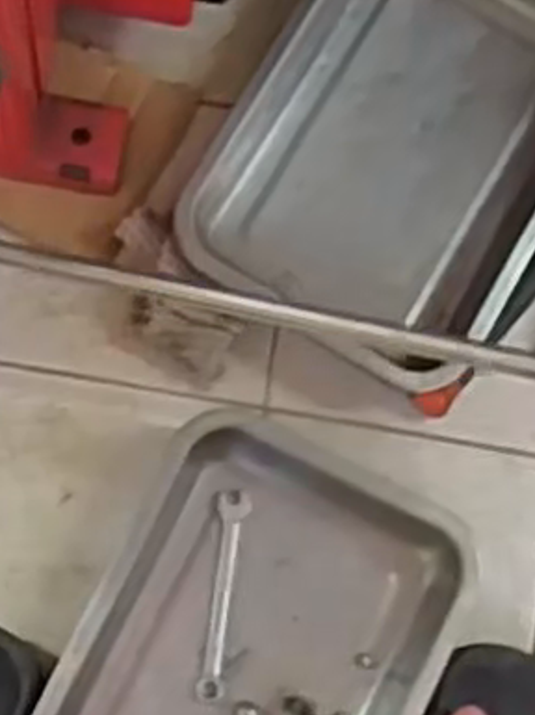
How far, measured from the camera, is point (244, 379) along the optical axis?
2.798 feet

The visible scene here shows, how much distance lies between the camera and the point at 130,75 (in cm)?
89.3

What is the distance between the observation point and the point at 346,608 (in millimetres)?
837

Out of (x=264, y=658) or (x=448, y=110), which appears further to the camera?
(x=448, y=110)

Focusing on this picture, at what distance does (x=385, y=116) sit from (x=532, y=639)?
36.9cm

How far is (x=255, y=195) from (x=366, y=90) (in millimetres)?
111

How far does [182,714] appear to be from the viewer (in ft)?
2.65

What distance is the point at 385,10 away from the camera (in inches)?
36.32

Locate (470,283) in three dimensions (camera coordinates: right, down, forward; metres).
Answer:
(0.135, -0.048, 0.865)

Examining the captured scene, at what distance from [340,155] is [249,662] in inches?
13.65

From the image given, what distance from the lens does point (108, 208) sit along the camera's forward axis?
2.869ft

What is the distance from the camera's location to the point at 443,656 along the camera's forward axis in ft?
2.59

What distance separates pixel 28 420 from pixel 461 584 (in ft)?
0.97

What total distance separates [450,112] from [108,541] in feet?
1.25

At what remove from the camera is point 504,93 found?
3.038 feet

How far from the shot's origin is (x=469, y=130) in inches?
36.08

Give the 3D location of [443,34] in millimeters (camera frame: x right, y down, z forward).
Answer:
(122, -224, 930)

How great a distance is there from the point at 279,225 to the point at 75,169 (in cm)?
13.9

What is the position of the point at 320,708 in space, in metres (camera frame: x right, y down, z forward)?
(0.034, 0.227, 0.817)
